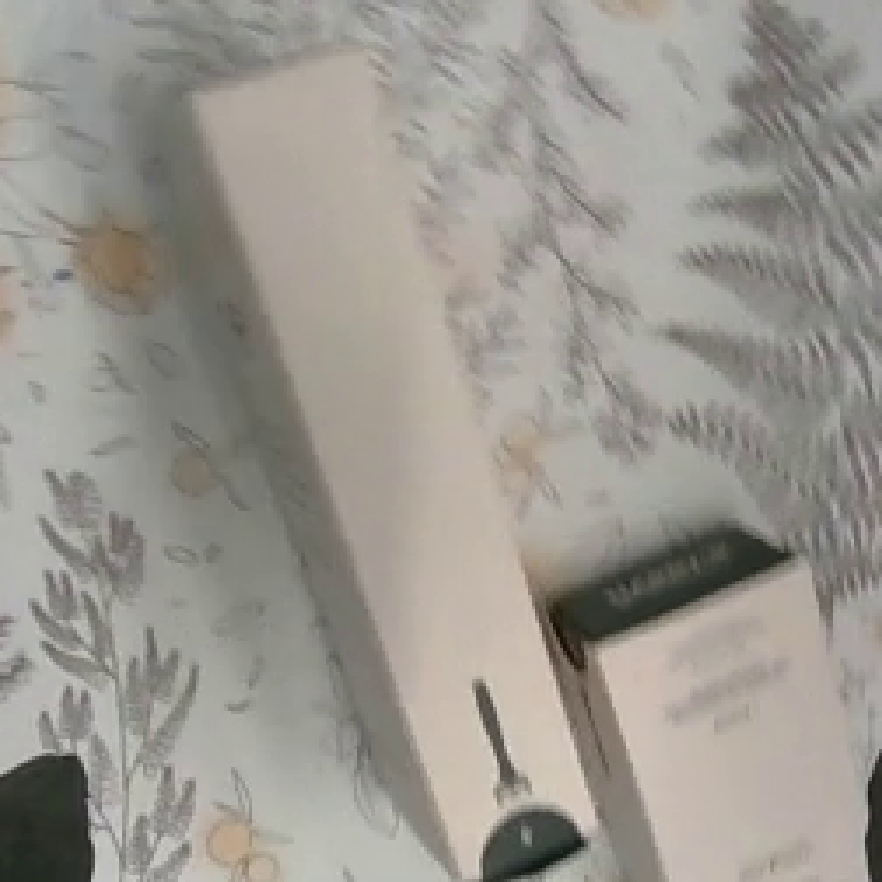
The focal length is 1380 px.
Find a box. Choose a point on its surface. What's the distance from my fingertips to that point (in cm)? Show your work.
Where the fingertips would meet: at (478, 787), depth ≈ 14.9 cm
Box: at (369, 435), depth ≈ 25.8 cm
Ahead = object depth − fingertip depth = 25.8 − 14.9 = 10.9 cm
Right of the fingertips ≈ -2.1 cm
Down from the fingertips ≈ -5.2 cm
Distance = √(ahead² + right² + down²) = √(10.9² + (-2.1)² + (-5.2)²) = 12.3 cm
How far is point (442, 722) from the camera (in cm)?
27.8
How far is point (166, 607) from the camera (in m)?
0.311
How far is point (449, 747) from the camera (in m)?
0.279
